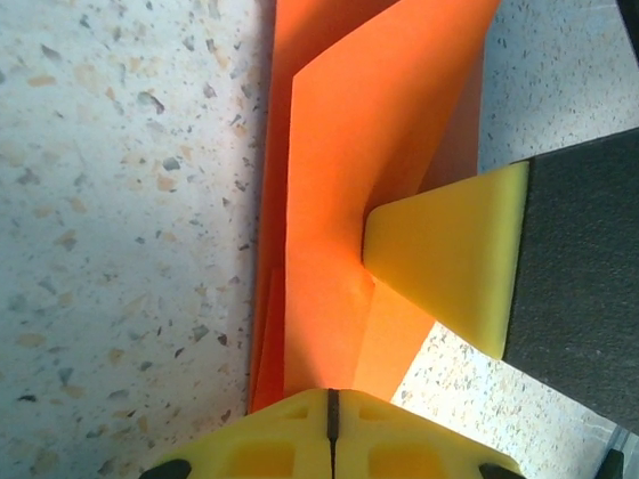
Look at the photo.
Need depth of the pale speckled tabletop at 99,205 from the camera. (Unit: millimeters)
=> 71 millimeters.
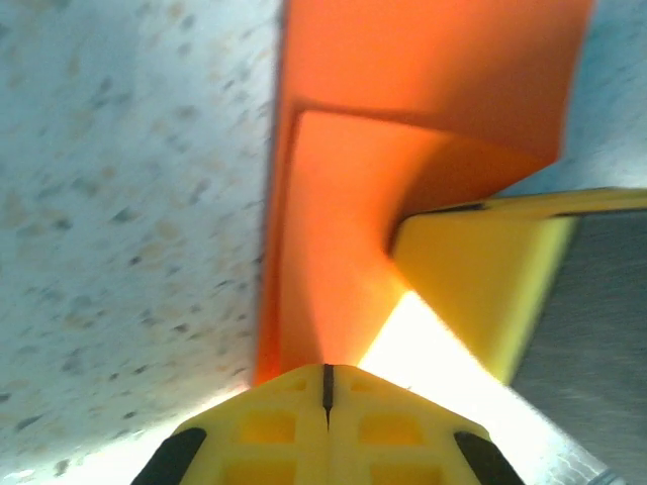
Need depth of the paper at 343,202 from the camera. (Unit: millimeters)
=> 92 millimeters.
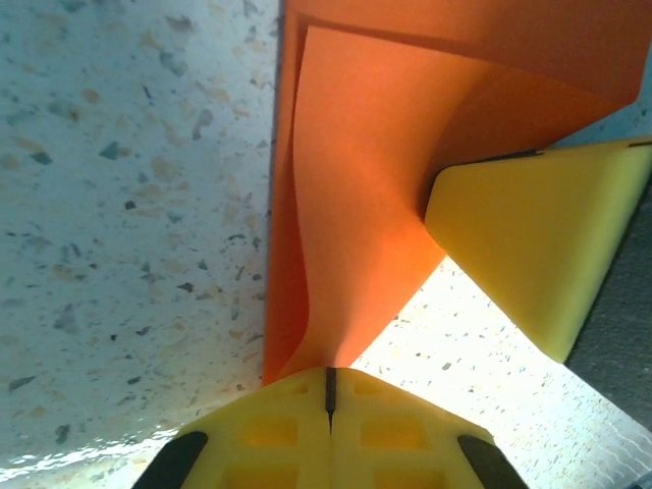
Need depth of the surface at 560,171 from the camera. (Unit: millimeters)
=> 63 millimeters.
